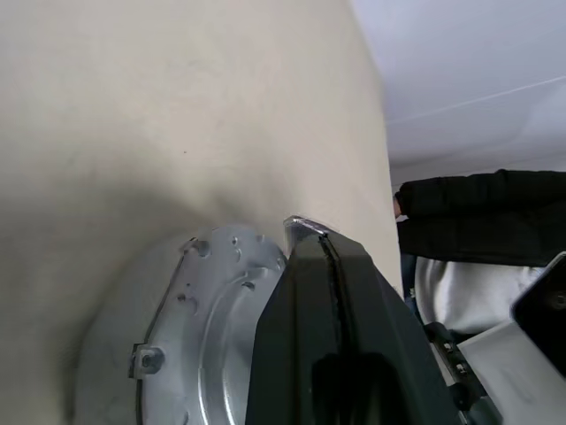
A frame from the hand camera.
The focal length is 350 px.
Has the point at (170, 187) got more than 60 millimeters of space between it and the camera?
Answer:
yep
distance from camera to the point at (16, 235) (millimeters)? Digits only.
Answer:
76
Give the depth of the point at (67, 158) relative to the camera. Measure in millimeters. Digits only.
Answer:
89
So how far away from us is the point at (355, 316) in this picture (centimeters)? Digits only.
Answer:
6.1
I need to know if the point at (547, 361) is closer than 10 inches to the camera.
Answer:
yep
